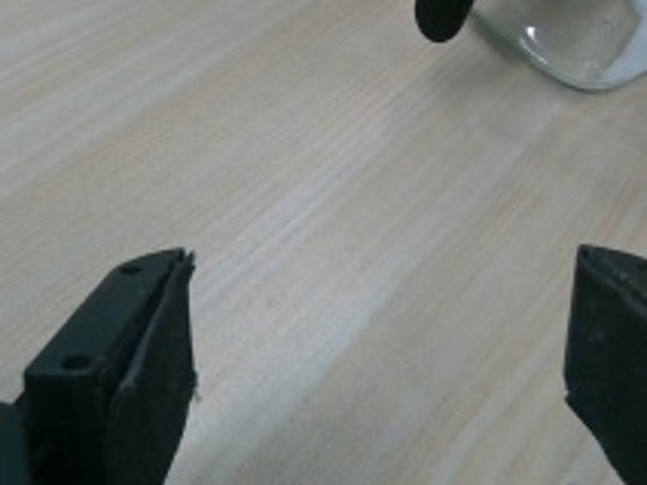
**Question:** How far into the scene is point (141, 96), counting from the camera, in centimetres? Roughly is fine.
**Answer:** 18 cm

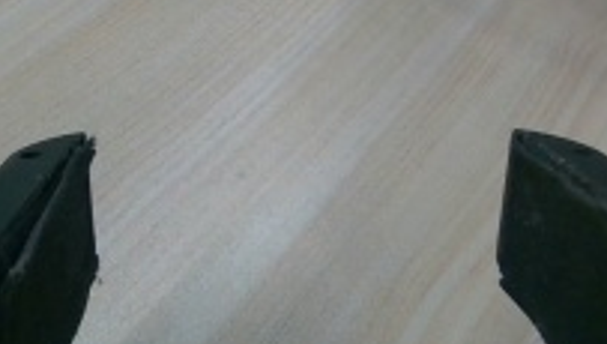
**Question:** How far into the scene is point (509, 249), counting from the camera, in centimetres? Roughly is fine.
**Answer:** 10 cm

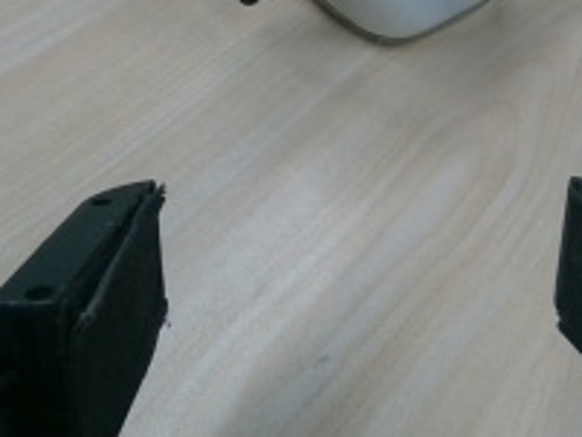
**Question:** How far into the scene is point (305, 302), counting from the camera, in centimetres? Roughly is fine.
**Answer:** 16 cm

